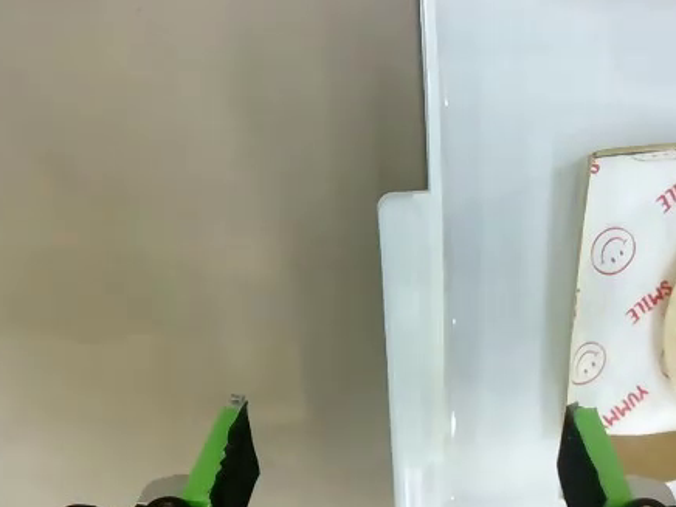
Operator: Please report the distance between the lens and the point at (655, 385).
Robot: Roughly 7.7 inches.
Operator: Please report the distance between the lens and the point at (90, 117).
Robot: Roughly 7.2 inches.
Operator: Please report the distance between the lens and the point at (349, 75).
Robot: Roughly 6.9 inches.
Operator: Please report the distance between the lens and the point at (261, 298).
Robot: Roughly 8.0 inches.
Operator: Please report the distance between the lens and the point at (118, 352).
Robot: Roughly 8.5 inches.
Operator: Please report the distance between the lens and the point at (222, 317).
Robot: Roughly 8.1 inches.
